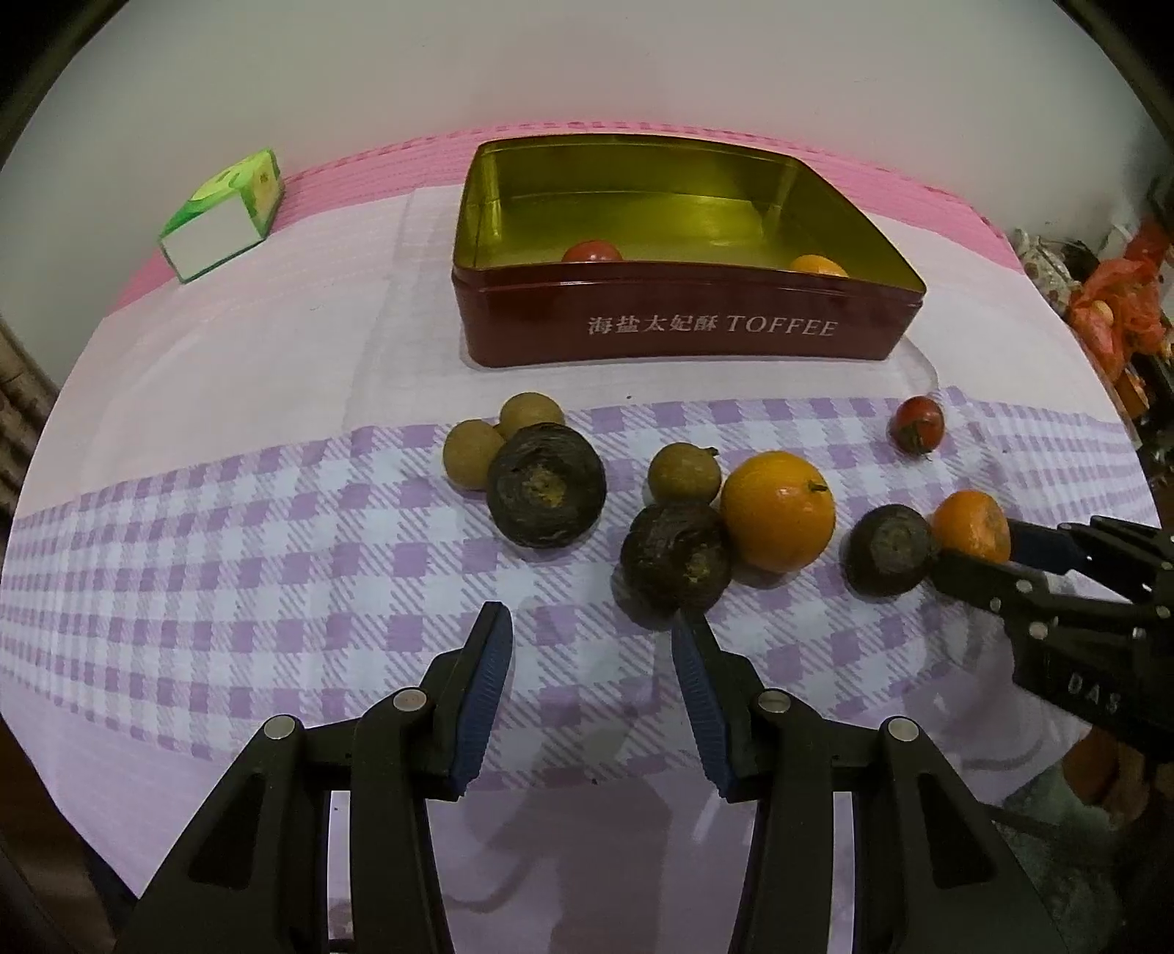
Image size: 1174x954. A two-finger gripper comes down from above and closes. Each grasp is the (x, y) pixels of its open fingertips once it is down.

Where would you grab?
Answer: [[878, 397], [942, 472]]

